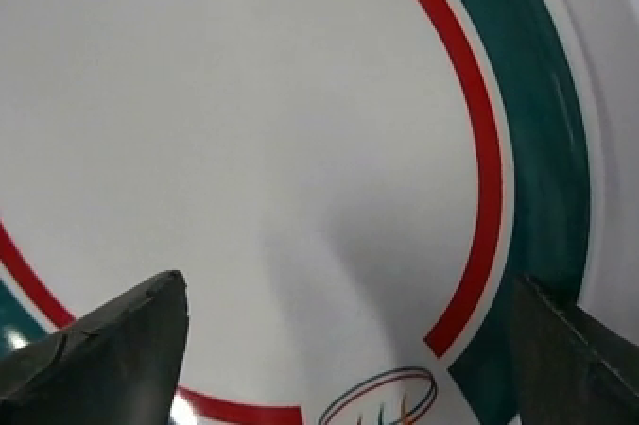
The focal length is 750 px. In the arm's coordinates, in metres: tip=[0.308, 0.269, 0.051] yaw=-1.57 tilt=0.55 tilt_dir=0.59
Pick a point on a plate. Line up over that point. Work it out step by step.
Plate: pixel (193, 12)
Going straight down, the gripper lands at: (396, 217)
Gap right in the picture ≈ -0.051 m
Gap up in the picture ≈ 0.046 m
Picture right, in the arm's axes = (cos(yaw), sin(yaw)) = (cos(-1.57), sin(-1.57)) = (0.001, -1.000)
Picture up, in the arm's axes = (-sin(yaw), cos(yaw)) = (1.000, 0.001)
Move = gap right × picture right + gap up × picture up = -0.051 × (0.001, -1.000) + 0.046 × (1.000, 0.001) = (0.046, 0.051) m
New position = tip + move = (0.308, 0.269) + (0.046, 0.051) = (0.354, 0.320) m
Length of the move = √(0.046² + 0.051²) = 0.069 m
Already lined up (within 0.02 m)? 0.069 ≥ 0.02, so no
